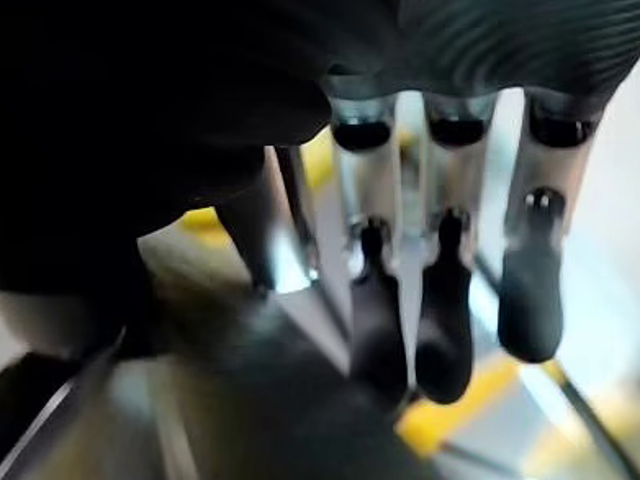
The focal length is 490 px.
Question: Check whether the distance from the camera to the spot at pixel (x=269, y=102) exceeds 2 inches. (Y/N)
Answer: Y

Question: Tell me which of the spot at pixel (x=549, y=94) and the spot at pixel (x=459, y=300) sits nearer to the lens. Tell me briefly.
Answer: Should be the spot at pixel (x=549, y=94).

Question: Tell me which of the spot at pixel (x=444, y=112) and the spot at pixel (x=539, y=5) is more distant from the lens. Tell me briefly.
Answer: the spot at pixel (x=444, y=112)

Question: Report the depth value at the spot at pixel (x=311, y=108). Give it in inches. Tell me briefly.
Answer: Close to 2.7 inches.

